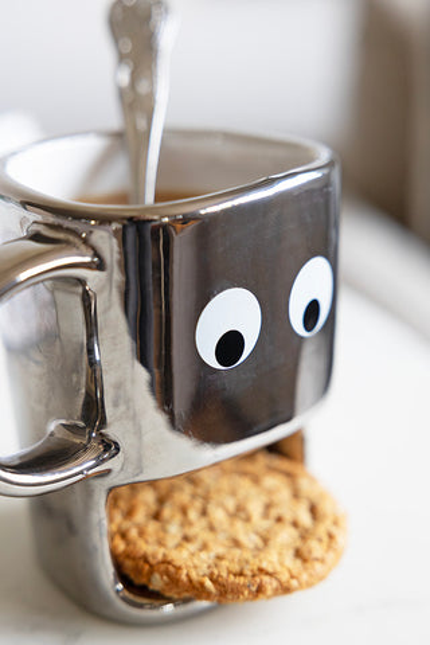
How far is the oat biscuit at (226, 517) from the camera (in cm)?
39.1
